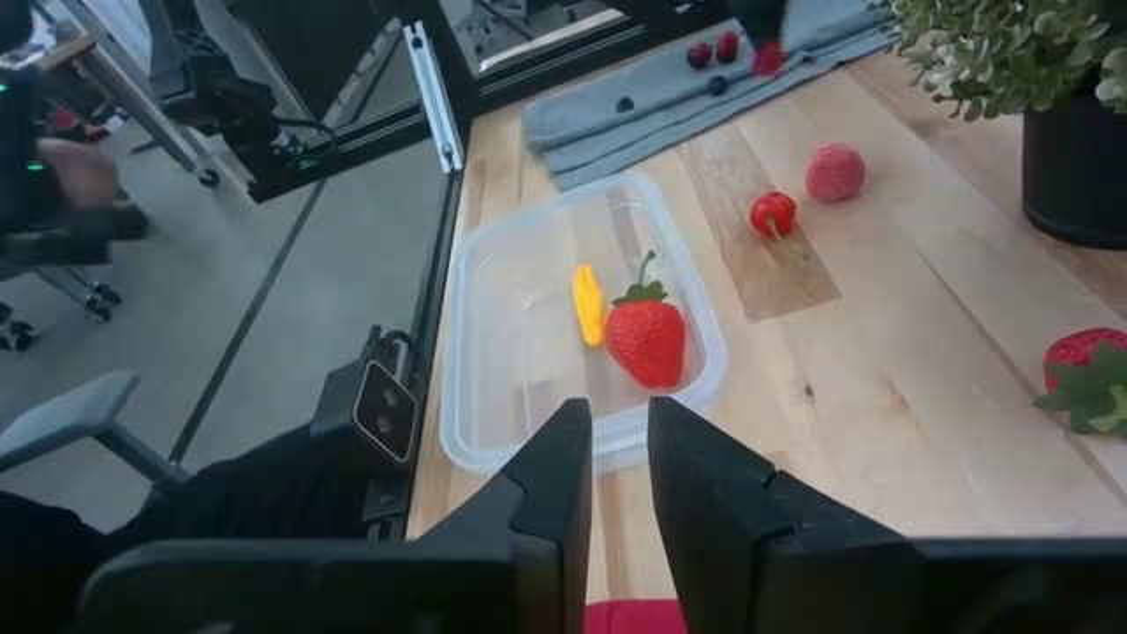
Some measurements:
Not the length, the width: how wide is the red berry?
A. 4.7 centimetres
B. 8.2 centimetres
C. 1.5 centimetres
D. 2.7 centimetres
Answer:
D.
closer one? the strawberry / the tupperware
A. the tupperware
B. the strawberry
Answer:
B.
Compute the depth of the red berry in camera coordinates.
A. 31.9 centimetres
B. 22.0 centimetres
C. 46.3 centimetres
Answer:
A.
